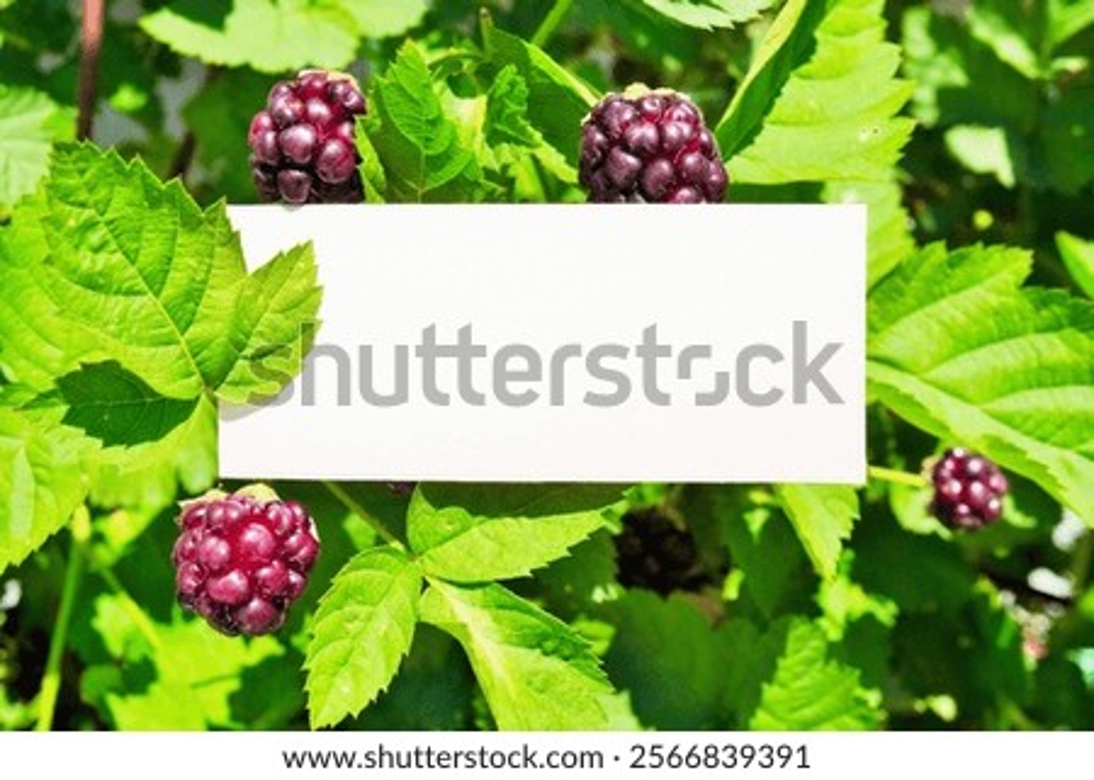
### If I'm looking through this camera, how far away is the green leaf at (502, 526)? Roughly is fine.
0.31 m.

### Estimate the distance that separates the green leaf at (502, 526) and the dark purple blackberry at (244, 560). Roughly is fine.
0.04 m.

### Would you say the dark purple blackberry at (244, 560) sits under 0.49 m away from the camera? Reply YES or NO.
YES.

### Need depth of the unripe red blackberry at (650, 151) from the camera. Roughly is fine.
0.29 m.

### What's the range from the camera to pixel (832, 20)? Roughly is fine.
0.34 m.

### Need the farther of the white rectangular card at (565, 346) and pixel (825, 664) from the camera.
Pixel (825, 664).

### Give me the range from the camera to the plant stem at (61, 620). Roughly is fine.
0.37 m.

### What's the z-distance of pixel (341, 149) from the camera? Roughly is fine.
0.30 m.

